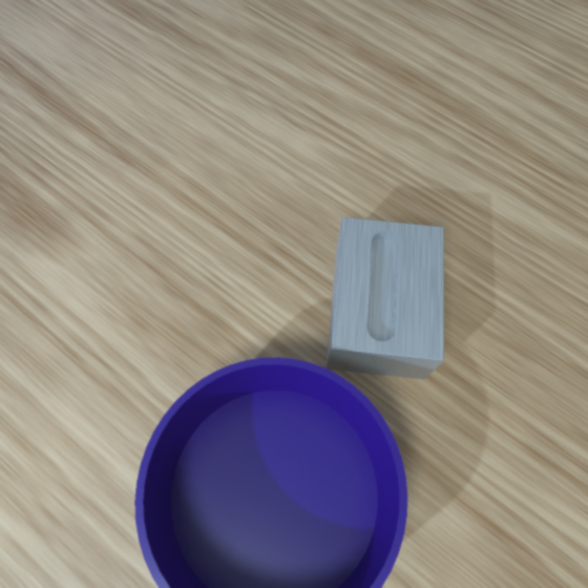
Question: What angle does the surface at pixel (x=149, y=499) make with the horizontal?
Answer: 88 deg

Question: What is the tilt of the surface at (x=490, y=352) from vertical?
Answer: 90 deg

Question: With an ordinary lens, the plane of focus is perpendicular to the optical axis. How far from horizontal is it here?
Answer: 22 deg

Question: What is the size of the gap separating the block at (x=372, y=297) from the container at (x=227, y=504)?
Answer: 1.2 cm

